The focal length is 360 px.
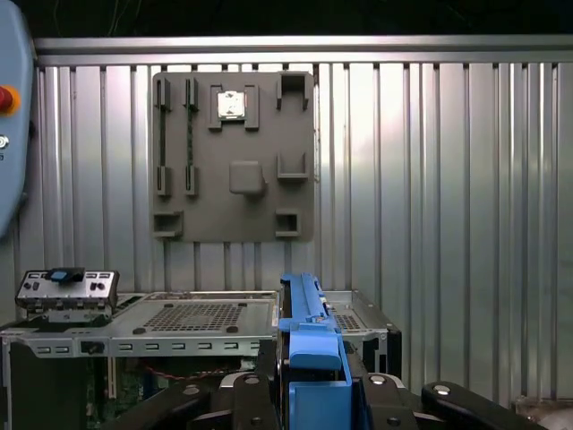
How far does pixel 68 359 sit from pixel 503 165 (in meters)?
0.598

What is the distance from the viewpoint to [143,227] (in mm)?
466

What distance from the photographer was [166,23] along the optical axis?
128.6cm

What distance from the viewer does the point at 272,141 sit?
1.495 feet

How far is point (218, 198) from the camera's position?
0.459 metres

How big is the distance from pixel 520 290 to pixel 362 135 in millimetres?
299

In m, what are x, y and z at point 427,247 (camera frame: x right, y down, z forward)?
(0.188, 0.037, 0.470)

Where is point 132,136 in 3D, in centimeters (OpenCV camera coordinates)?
(-20.2, -10.9, 46.3)

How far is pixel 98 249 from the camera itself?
0.466 metres

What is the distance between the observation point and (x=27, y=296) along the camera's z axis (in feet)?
1.080

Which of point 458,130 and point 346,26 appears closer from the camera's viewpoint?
point 458,130

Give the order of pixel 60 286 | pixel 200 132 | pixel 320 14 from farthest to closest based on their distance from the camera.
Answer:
pixel 320 14 > pixel 200 132 > pixel 60 286

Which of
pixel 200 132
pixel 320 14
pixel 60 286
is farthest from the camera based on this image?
pixel 320 14

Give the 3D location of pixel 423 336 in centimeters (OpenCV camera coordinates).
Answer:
(18.4, 15.7, 47.2)

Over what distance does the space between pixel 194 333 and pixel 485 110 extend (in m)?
0.452

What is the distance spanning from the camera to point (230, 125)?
0.454 meters

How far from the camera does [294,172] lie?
0.456 meters

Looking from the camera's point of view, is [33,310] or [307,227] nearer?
[33,310]

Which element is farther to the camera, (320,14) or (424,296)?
(320,14)

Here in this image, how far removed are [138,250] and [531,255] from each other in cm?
52.6

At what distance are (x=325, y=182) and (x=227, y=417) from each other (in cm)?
38.9

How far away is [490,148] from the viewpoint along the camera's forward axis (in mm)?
468

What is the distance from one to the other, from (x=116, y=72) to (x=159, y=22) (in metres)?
1.011
